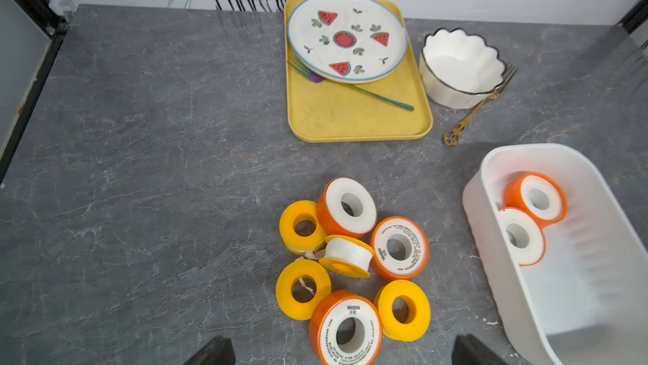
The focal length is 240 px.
In the gripper frame, the vertical correction needed to align with the gold fork is 1 cm up.
The jaws are nearer to one of the yellow spool located at column 302, row 268 and the white storage box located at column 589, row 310, namely the yellow spool.
From the hand camera's perspective, the orange spool located at column 348, row 358 is offset from the gripper centerline by 14 cm down.
The camera's distance to the orange spool located at column 348, row 358 comes out to 23 cm.
Measured against the claw, the gold fork lies right.
